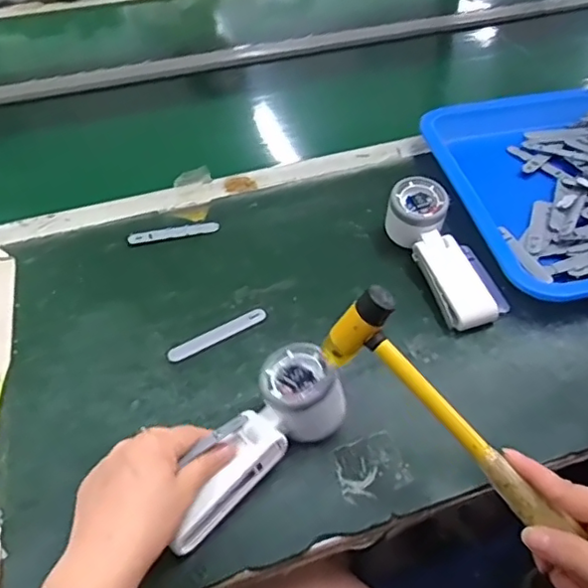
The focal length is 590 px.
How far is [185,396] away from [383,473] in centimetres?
17.8

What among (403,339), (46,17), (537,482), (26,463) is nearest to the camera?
(537,482)

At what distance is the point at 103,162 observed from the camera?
1.974 m

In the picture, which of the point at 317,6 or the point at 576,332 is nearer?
the point at 576,332

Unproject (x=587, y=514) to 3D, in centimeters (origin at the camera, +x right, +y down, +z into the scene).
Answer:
(17.5, 13.1, 35.2)

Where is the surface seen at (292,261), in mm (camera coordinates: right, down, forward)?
(-1, -34, 616)

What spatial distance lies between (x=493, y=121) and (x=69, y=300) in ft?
1.778

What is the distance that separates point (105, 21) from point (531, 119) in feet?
3.059

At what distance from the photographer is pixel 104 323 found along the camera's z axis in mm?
575

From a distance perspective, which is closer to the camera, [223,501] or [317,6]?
[223,501]

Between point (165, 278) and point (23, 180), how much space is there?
149.1 cm

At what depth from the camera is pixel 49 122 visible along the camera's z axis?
180.8cm

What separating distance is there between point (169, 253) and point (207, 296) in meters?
0.075

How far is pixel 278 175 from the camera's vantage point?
72.0cm

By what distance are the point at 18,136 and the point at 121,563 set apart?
5.678 feet

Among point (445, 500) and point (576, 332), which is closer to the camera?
point (445, 500)

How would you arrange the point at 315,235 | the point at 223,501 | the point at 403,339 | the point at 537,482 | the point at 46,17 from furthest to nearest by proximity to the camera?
the point at 46,17
the point at 315,235
the point at 403,339
the point at 223,501
the point at 537,482

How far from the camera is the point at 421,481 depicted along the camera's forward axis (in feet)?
1.449

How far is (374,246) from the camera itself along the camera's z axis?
62.3cm

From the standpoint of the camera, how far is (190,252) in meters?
0.634

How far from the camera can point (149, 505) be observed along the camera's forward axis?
368 mm

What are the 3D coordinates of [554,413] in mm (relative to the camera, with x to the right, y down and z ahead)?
(215, 98, 482)

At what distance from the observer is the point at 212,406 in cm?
50.1
